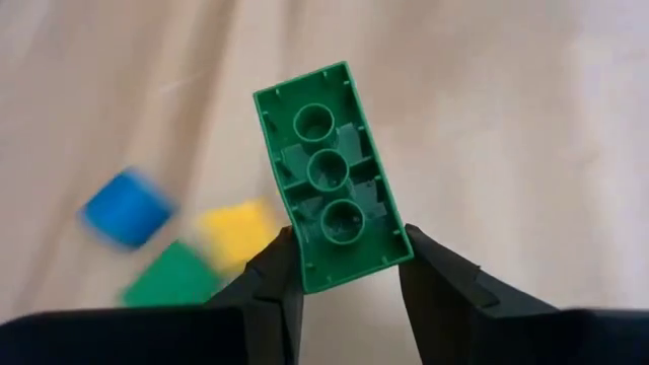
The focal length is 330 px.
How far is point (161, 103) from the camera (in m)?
0.209
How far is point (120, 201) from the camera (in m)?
0.170
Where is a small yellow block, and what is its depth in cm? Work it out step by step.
Pixel: (237, 228)
Edges: (209, 246), (273, 220)
Apparent span = sqrt((273 - 209)^2 + (246 - 220)^2) = 69 px
Physical span ≈ 3.6 cm
Distance from the camera = focal length * physical span / apparent span = 330 * 3.6 / 69 = 17.2 cm
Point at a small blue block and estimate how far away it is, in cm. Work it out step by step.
Pixel: (129, 209)
Edges: (104, 186), (152, 234)
Apparent span = sqrt((152 - 104)^2 + (234 - 186)^2) = 68 px
Physical span ≈ 3.6 cm
Distance from the camera = focal length * physical span / apparent span = 330 * 3.6 / 68 = 17.5 cm
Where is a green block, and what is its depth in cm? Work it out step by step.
Pixel: (326, 161)
Edges: (292, 79), (360, 276)
Apparent span = sqrt((360 - 292)^2 + (276 - 79)^2) = 208 px
Physical span ≈ 6.2 cm
Distance from the camera = focal length * physical span / apparent span = 330 * 6.2 / 208 = 9.8 cm
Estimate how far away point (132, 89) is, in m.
0.213
